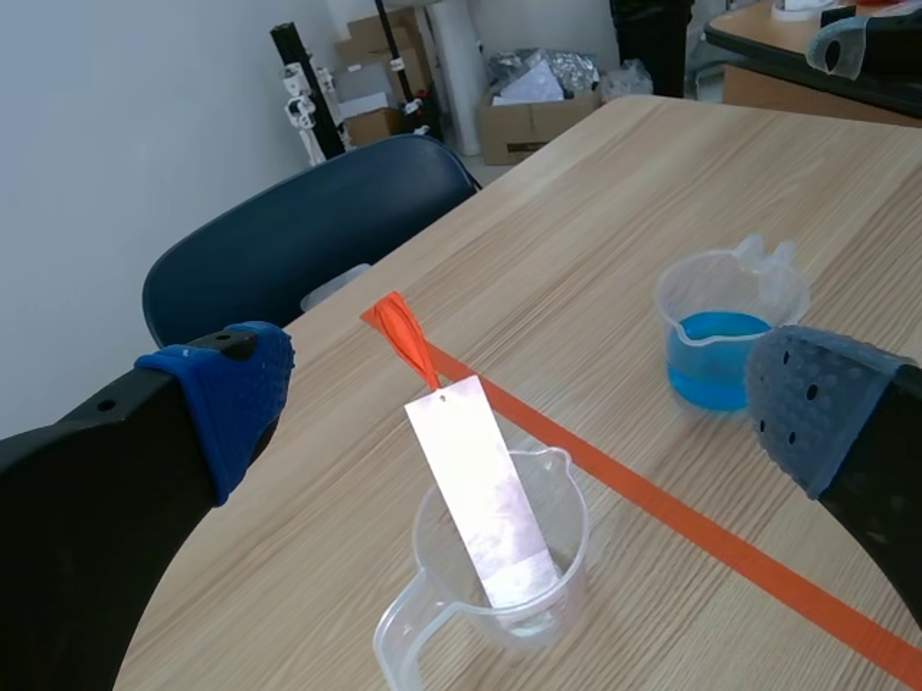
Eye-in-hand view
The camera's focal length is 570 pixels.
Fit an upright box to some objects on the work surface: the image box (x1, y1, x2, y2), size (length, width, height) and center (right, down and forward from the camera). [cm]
1. clear plastic measuring cup: [655, 235, 810, 410], [10.5, 8.8, 8.9], [19.2, -0.7, 40.8] cm

